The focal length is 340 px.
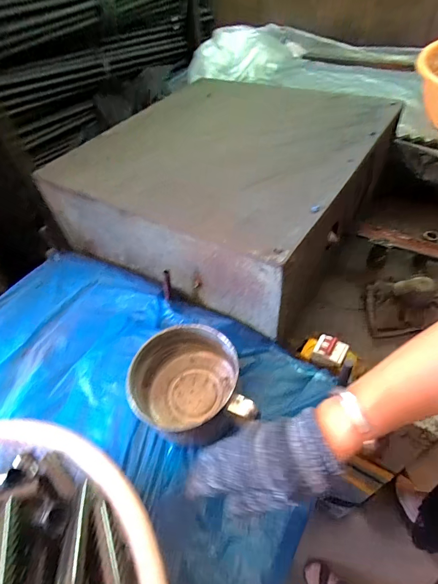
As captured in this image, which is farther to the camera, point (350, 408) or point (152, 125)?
point (152, 125)

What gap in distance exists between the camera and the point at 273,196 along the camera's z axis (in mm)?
519

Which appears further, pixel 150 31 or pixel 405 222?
pixel 150 31

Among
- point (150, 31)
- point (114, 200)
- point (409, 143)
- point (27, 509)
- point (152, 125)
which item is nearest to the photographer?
point (27, 509)

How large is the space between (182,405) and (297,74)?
1.205 metres

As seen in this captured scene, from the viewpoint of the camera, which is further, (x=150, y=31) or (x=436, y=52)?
(x=150, y=31)

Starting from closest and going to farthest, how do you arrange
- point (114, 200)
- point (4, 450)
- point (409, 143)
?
point (4, 450)
point (114, 200)
point (409, 143)

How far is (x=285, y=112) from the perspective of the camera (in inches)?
26.49

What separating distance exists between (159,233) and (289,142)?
30.0 cm

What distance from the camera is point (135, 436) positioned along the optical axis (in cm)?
45.5

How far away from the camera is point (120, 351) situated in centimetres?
54.3

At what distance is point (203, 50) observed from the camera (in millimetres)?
1120

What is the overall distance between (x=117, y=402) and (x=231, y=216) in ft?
1.037

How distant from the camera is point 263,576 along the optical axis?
0.358m

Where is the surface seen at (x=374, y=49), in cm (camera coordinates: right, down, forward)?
(50.9, -79.5, 110.7)

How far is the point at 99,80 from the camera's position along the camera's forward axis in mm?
1018

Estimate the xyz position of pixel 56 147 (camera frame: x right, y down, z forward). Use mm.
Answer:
(-513, -457, 1068)

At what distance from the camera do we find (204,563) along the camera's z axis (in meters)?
0.369

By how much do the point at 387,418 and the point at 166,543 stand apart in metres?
0.283

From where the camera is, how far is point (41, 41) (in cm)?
105.1

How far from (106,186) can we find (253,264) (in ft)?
1.001

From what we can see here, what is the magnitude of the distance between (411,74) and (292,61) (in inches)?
15.35

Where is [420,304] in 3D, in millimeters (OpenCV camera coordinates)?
(346, 21, 580)
